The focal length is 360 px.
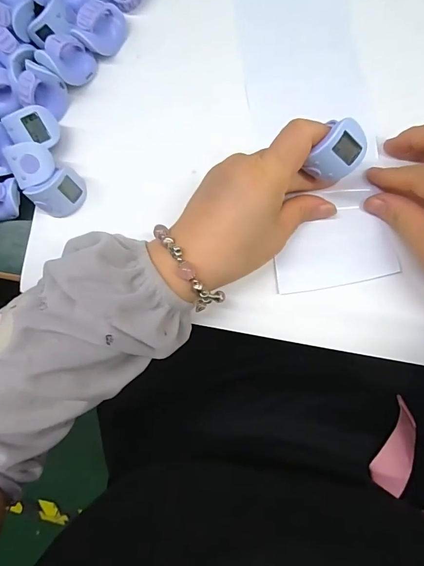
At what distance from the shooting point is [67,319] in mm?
217

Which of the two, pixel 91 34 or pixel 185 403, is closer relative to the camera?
pixel 91 34

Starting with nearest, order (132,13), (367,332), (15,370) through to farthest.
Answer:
1. (15,370)
2. (367,332)
3. (132,13)

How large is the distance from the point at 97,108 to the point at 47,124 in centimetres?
4.6

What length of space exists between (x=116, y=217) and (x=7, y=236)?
0.290ft

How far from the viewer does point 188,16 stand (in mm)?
293

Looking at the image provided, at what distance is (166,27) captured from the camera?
0.965 feet

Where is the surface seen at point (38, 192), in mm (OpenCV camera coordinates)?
(-127, -66, 264)

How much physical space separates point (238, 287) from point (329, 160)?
0.11 meters

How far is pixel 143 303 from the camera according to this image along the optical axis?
0.697 feet

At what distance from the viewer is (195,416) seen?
33.9 cm

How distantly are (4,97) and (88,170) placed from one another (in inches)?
3.24

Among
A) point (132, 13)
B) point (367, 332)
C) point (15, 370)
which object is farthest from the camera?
point (132, 13)

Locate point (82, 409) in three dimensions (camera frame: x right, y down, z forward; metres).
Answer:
(-0.086, 0.084, 0.240)

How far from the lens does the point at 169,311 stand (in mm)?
221

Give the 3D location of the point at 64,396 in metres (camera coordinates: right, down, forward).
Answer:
(-0.091, 0.070, 0.224)

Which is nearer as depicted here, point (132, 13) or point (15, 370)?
point (15, 370)

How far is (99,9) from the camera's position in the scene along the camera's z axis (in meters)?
0.27

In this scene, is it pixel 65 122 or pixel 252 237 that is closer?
pixel 252 237

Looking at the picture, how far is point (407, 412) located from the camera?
14.42 inches

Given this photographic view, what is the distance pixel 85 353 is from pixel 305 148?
0.585 feet

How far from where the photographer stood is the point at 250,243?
0.726 feet

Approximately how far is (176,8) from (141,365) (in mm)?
286
